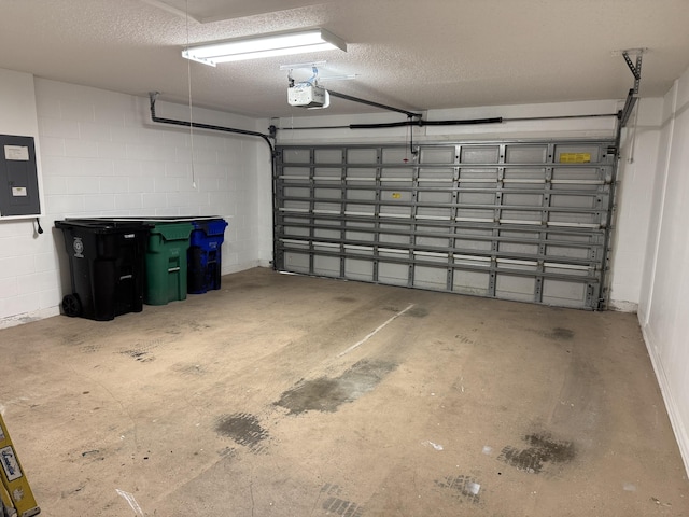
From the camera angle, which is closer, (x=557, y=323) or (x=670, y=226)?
(x=670, y=226)

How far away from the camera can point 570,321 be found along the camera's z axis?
527 cm

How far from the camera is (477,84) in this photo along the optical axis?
4.75m

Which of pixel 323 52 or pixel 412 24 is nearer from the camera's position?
pixel 412 24

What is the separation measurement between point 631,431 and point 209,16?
12.4 ft

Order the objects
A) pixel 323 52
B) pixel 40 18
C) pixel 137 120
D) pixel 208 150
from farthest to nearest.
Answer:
1. pixel 208 150
2. pixel 137 120
3. pixel 323 52
4. pixel 40 18

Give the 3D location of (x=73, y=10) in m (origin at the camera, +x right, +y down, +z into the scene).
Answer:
(-1.68, -1.54, 2.82)

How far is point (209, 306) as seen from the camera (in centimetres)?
559

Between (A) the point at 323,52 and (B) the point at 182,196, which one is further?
(B) the point at 182,196

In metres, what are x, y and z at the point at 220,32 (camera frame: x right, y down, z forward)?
(-0.88, -1.59, 3.21)

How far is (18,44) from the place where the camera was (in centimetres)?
359

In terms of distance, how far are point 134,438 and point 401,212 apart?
4.96 metres

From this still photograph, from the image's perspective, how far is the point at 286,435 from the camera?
277 cm

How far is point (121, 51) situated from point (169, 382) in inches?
107

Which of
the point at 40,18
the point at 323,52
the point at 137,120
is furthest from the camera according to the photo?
the point at 137,120

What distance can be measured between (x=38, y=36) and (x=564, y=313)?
5.93 metres

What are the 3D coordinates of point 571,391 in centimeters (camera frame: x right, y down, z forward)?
(172, 101, 344)

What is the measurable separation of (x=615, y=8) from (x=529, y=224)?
363cm

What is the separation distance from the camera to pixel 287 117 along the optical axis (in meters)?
7.57

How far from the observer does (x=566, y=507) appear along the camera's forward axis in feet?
7.15

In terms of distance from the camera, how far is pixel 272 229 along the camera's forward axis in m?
8.00

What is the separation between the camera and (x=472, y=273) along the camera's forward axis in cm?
643

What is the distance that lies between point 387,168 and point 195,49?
381 centimetres
